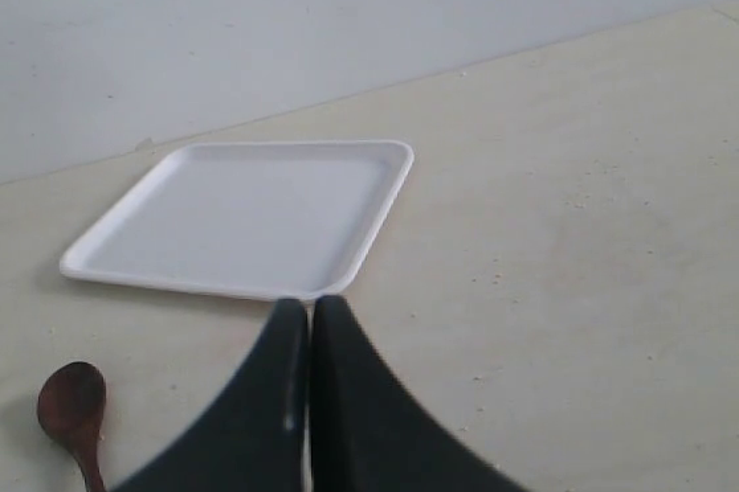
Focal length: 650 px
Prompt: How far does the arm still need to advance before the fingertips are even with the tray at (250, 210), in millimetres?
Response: Close to 395 millimetres.

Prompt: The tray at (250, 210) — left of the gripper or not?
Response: Yes.

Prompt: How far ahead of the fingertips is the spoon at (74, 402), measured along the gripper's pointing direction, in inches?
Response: 9 inches.

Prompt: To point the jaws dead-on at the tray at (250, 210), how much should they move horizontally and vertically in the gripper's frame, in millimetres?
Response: Move the gripper 46 millimetres to the left and 150 millimetres down.

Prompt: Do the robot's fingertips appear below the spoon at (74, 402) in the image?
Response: No.

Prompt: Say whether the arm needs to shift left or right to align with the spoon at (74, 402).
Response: Hmm, left.

